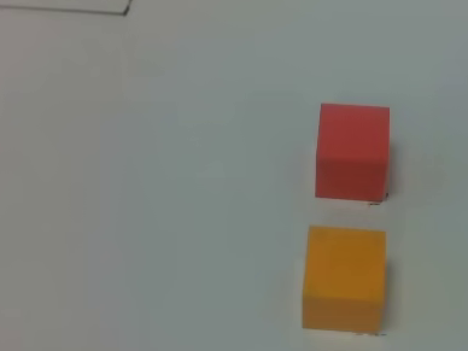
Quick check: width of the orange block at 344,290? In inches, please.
1.6 inches
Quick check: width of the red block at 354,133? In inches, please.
1.6 inches
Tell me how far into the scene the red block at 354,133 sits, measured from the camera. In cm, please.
41.7 centimetres
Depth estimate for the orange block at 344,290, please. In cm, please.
36.3 centimetres
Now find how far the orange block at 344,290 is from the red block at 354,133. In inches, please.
3.9 inches
